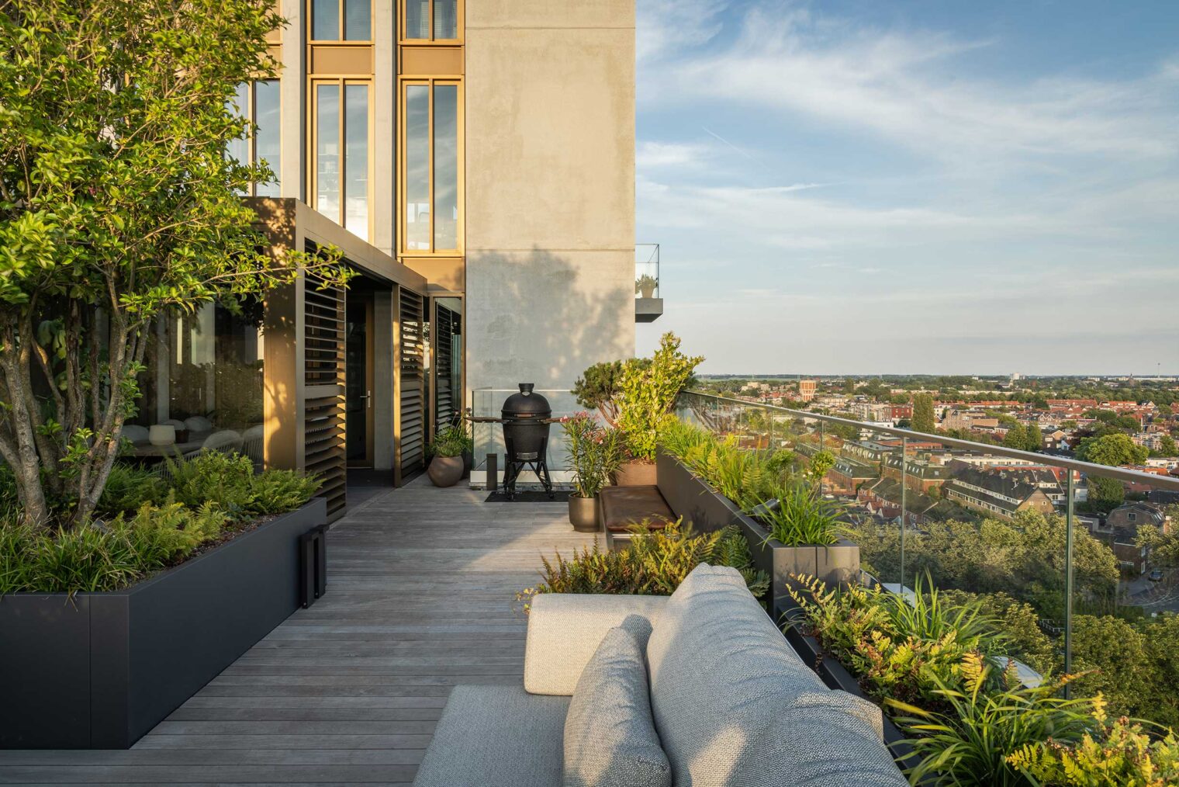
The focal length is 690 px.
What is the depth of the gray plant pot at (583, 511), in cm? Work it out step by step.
Endpoints: (583, 496), (583, 532)
Physical span ≈ 33.7 cm
Span in pixels = 532 − 496 = 36 px
Distance = focal length × physical span ÷ span in pixels = 690 × 33.7 ÷ 36 = 645.9 cm
